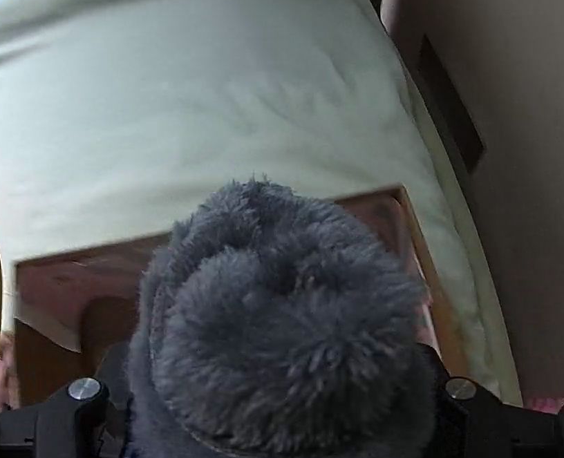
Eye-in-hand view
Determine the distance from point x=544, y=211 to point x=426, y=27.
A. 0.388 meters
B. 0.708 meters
A
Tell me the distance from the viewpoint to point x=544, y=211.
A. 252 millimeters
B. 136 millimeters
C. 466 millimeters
C
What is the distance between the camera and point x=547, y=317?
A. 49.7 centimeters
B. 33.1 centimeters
A
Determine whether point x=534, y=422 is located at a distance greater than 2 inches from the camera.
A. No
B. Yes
B
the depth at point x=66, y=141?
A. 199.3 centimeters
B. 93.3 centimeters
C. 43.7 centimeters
C
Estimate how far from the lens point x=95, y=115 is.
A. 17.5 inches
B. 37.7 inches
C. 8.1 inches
A
